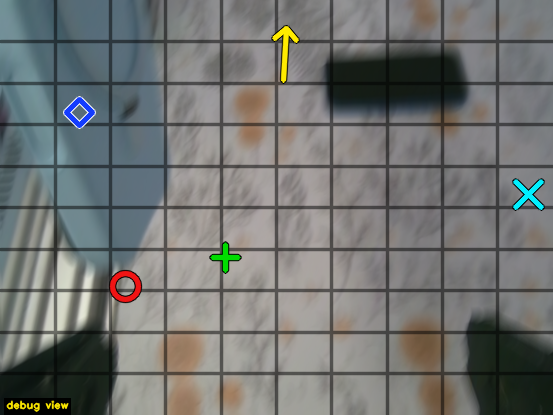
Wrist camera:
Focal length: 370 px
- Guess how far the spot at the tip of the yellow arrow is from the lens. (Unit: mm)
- approx. 443 mm
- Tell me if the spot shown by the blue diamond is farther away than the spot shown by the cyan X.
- nope
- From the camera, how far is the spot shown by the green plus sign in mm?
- approx. 344 mm
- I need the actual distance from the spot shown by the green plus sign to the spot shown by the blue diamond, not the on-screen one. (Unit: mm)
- approx. 258 mm
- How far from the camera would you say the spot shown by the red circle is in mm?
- approx. 342 mm
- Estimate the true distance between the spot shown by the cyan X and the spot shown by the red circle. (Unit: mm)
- approx. 385 mm
